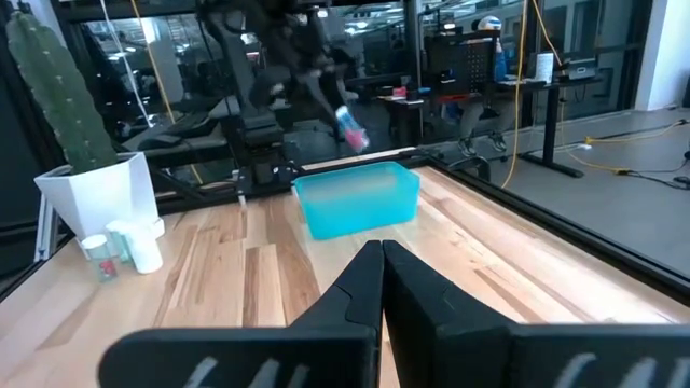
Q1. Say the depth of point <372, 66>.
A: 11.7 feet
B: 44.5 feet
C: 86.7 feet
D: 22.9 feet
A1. A

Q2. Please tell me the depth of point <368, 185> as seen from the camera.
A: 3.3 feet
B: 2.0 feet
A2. B

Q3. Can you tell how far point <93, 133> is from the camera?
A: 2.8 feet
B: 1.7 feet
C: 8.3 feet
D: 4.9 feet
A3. B

